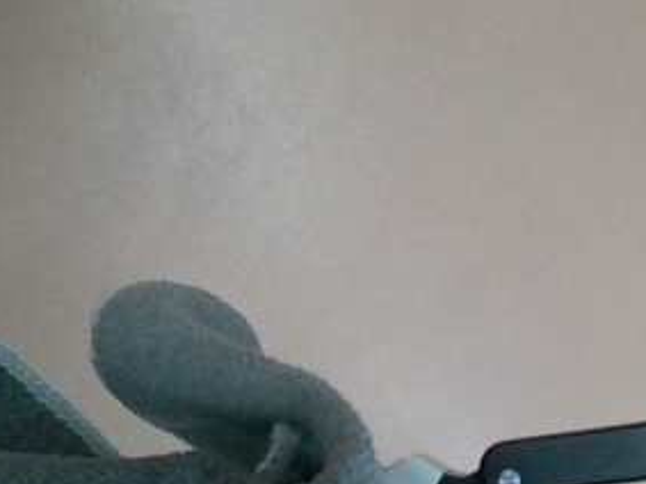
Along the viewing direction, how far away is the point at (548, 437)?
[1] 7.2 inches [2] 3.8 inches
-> 1
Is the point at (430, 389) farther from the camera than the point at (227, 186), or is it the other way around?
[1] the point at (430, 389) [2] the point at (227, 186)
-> 1
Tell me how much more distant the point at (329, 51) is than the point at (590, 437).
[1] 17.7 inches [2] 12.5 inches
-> 2
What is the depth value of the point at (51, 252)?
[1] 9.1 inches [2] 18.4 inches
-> 2
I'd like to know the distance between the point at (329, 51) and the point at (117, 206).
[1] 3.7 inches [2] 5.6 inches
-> 2
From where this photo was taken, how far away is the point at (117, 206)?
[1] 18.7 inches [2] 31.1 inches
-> 1
